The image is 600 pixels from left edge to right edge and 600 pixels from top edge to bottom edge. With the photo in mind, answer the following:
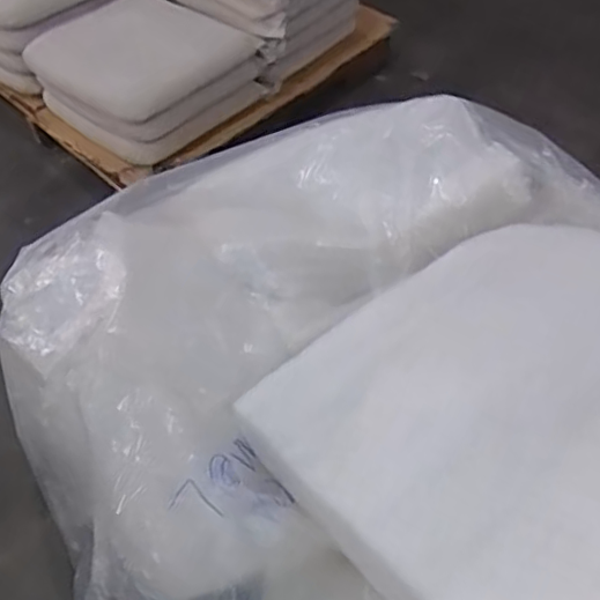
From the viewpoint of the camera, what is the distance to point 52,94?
169.7cm

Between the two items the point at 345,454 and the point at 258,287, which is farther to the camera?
the point at 258,287

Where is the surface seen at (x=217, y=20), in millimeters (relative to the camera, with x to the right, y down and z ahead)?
(-215, -733, 1776)

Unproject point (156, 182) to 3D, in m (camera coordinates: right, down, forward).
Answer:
(-0.243, -0.200, 1.159)

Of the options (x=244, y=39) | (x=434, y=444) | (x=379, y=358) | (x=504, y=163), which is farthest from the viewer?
(x=244, y=39)

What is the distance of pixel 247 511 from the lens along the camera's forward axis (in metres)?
0.821

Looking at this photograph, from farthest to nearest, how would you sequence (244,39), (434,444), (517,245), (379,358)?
(244,39)
(517,245)
(379,358)
(434,444)

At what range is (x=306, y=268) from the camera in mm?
1104

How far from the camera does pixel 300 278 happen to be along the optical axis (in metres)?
1.091

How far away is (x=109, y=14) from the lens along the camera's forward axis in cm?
175.5

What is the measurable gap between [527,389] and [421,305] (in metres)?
0.197

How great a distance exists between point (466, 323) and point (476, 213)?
29.2 cm

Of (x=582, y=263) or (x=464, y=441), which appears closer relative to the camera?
(x=464, y=441)

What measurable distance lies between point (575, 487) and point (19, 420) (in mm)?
741

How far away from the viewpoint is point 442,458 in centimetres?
81.9

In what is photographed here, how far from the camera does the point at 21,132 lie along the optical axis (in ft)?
6.337

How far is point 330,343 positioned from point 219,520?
0.278m

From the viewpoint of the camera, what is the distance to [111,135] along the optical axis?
163.8 centimetres

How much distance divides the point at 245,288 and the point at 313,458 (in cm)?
33.0

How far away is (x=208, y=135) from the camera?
1620 millimetres

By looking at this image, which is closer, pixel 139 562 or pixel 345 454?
pixel 139 562

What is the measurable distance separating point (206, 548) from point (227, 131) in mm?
1101

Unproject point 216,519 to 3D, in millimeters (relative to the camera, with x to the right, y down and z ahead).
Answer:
(-97, 256, 806)
